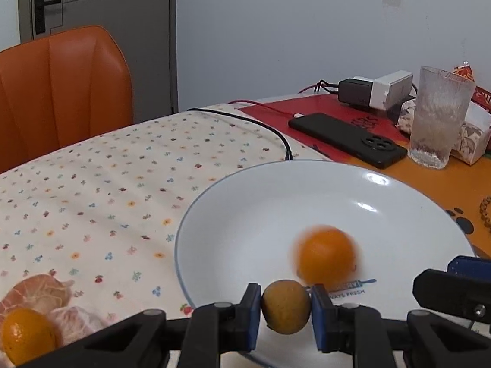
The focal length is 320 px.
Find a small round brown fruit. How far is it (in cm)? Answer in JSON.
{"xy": [285, 306], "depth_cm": 13.8}
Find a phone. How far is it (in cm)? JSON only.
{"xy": [347, 139], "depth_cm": 41.2}
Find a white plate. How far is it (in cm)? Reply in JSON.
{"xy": [248, 208], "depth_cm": 25.0}
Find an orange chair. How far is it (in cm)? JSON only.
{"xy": [49, 95], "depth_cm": 64.9}
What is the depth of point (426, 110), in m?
0.35
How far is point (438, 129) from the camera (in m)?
0.35
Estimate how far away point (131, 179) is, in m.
0.30
